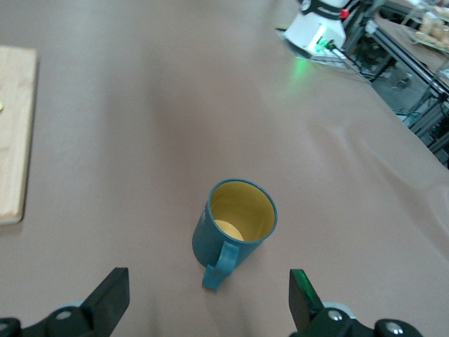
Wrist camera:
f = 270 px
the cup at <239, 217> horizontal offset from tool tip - 0.03 meters right
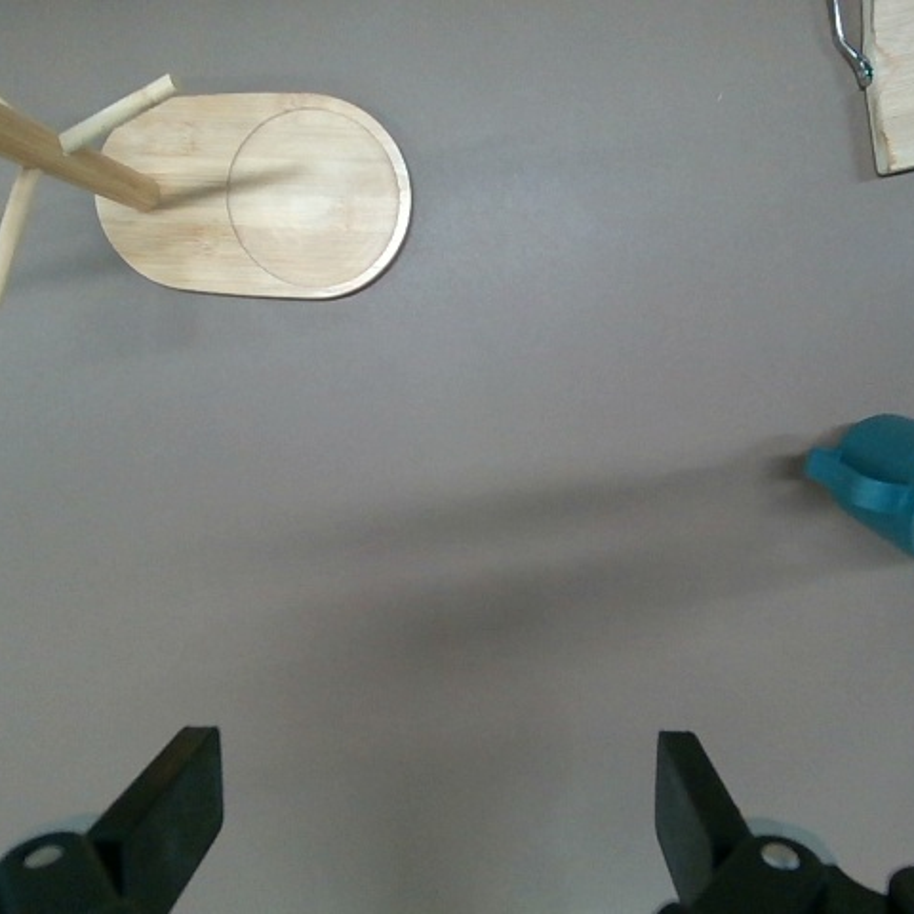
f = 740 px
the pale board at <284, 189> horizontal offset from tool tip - 0.13 meters left
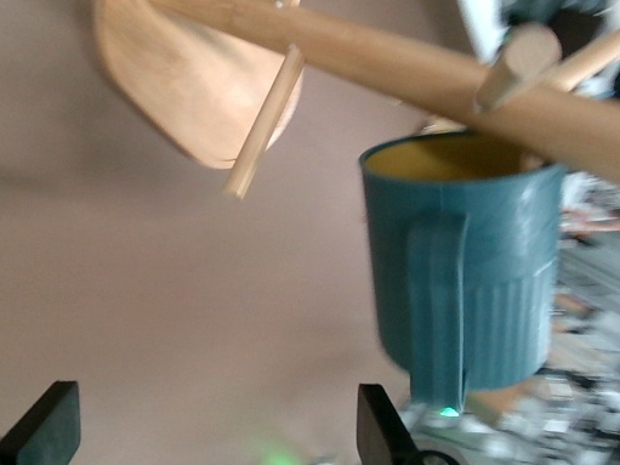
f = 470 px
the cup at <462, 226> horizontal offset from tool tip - 0.08 meters right
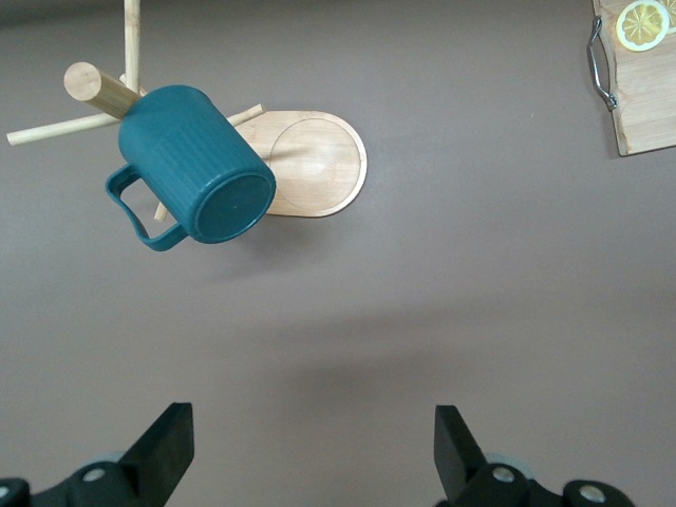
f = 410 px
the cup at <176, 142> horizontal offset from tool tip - 0.10 meters left
